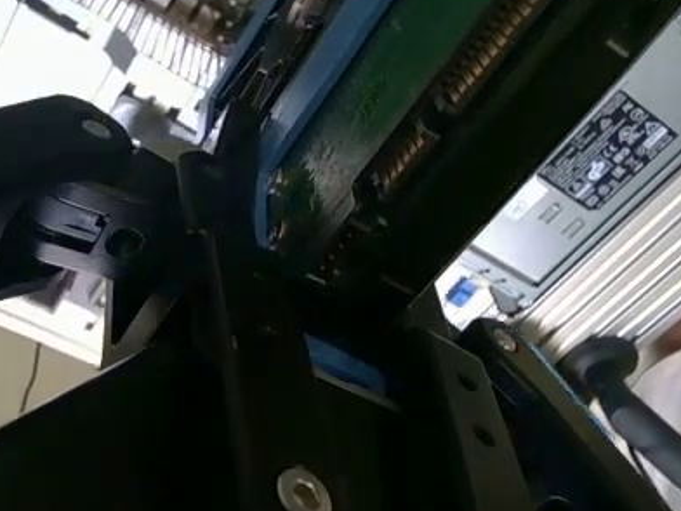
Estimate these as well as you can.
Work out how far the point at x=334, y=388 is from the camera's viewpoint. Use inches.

~3.9 inches

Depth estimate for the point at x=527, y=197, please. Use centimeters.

~42.0 centimeters

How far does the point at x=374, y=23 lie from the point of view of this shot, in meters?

~0.115 meters

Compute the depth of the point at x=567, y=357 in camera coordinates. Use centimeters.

~74.1 centimeters

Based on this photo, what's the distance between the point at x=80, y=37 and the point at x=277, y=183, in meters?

~0.270 meters

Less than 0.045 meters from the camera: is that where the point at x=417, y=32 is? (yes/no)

no

